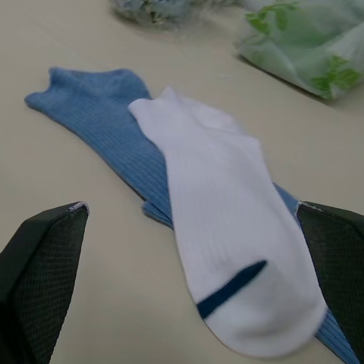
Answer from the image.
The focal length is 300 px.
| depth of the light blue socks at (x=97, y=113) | 23 centimeters. |
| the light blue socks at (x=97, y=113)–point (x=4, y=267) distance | 19 centimeters. |
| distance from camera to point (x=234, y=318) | 14 centimeters. |
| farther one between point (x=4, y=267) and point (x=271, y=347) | Point (x=271, y=347). |
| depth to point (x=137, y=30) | 37 centimeters. |
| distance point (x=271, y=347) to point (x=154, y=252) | 7 centimeters. |
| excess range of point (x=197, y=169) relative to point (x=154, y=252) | 3 centimeters. |
